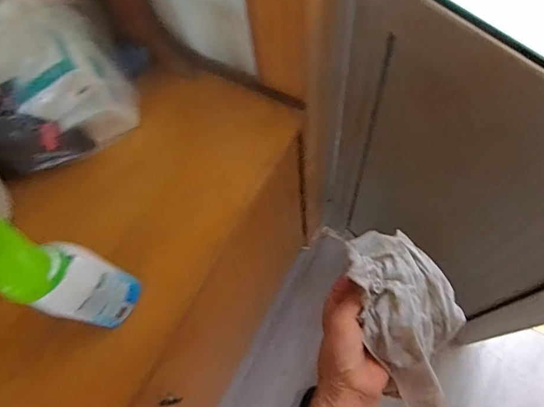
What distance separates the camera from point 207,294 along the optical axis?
1.171m

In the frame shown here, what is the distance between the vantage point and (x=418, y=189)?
0.850 m

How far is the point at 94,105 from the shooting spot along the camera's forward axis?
22.19 inches

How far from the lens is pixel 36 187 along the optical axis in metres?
0.612

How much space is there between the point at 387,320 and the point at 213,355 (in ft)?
2.950

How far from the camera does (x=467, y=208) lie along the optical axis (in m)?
0.789

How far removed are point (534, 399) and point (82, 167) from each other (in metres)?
1.255

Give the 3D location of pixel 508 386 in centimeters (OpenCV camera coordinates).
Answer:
(66.0, 50.8, 116.0)

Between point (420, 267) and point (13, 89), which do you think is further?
point (13, 89)

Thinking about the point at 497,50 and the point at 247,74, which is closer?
the point at 497,50

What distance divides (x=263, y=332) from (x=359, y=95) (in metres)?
0.809

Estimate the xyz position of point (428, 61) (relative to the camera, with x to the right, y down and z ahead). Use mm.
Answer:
(207, -187, 527)

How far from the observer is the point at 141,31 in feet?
2.114

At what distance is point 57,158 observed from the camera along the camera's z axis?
1.936 ft

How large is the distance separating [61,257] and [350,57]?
47.1cm

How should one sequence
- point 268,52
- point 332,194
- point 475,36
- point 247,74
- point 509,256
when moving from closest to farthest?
point 475,36 → point 268,52 → point 247,74 → point 509,256 → point 332,194

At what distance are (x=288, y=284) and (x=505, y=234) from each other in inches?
27.69

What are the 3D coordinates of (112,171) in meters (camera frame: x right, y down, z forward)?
(-0.231, -0.049, 0.655)

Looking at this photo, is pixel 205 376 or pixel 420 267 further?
pixel 205 376

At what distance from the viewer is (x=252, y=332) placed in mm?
1255

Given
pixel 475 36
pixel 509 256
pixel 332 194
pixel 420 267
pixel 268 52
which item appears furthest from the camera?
pixel 332 194

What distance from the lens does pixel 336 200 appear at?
1.110 metres

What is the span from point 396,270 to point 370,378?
0.303 ft
